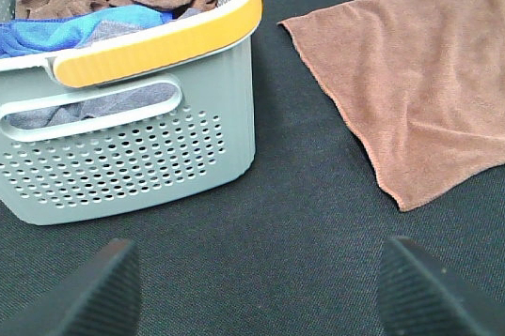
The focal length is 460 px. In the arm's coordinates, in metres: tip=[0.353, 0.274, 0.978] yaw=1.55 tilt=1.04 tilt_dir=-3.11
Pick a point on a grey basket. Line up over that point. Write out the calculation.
Grey basket: pixel (129, 143)
Where the gripper would land: below the picture
Offset right in the picture ≈ -0.107 m
Offset up in the picture ≈ 0.174 m
Picture right, in the arm's axes = (cos(yaw), sin(yaw)) = (cos(1.55), sin(1.55)) = (0.021, 1.000)
Picture up, in the arm's axes = (-sin(yaw), cos(yaw)) = (-1.000, 0.021)
Move = offset right * picture right + offset up * picture up = -0.107 * (0.021, 1.000) + 0.174 * (-1.000, 0.021) = (-0.176, -0.103) m
Target = tip + move = (0.353, 0.274) + (-0.176, -0.103) = (0.177, 0.171) m
Distance to move = sqrt((-0.176)^2 + (-0.103)^2) = 0.204 m
Lined up before the move (within 0.02 m)? 0.204 >= 0.02, so no
